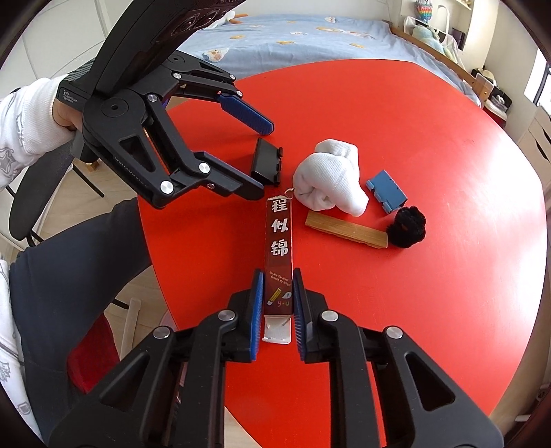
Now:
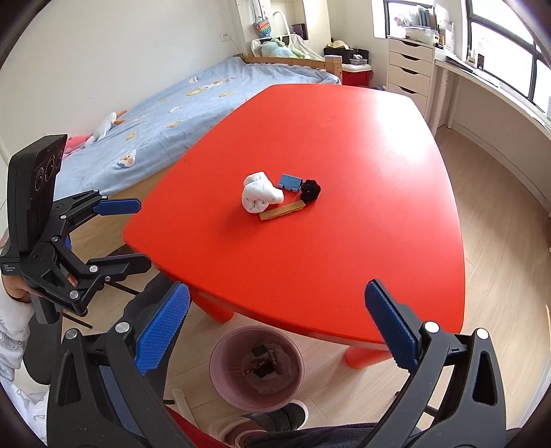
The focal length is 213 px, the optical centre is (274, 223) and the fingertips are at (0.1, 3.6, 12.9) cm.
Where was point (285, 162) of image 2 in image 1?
[392, 157]
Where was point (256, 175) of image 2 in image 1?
[343, 148]
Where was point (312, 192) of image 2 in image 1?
[409, 233]
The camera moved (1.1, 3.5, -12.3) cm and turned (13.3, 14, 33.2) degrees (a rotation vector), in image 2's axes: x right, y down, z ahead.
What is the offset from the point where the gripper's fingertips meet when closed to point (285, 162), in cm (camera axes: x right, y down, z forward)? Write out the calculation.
In image 1: (392, 157)
Lens distortion: too large to triangulate
Estimated depth ~ 34.3 cm
Right of the camera ~ 1.8 cm
Down from the camera ~ -10.1 cm
Offset = (right, down, depth) - fingertips = (1.8, -10.1, 34.3) - (0.1, 3.6, 12.9) = (1.7, -13.7, 21.4) cm
Between the fingers? no
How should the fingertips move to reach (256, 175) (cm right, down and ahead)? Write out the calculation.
In image 1: (343, 148)
Lens distortion: too large to triangulate
Estimated depth ~ 27.5 cm
Right of the camera = (x - centre x) * depth / focal length = (256 - 274) * 27.5 / 213 = -2.3 cm
Down from the camera = (y - centre y) * depth / focal length = (175 - 223) * 27.5 / 213 = -6.2 cm
Offset = (right, down, depth) - fingertips = (-2.3, -6.2, 27.5) - (0.1, 3.6, 12.9) = (-2.4, -9.8, 14.6) cm
Between the fingers? no
